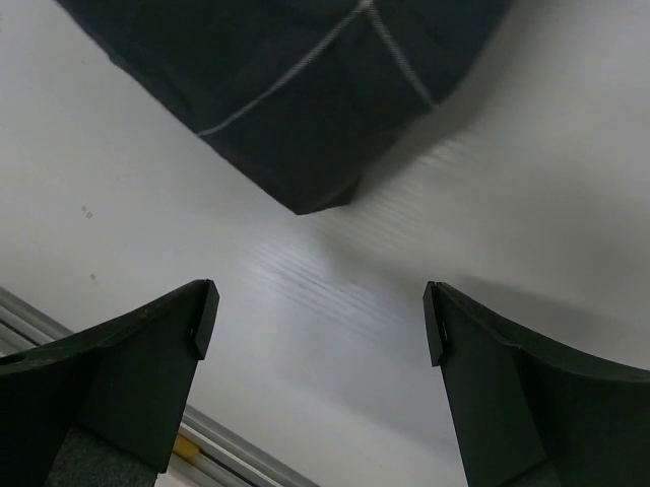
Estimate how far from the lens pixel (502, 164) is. 16.1 centimeters.
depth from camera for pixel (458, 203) 17.2 centimeters.
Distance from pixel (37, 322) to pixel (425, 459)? 26.6 centimeters.
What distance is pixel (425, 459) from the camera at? 20.1 centimeters.
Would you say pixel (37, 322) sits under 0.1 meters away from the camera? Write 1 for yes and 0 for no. 0
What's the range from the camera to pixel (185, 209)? 21.8 centimeters.
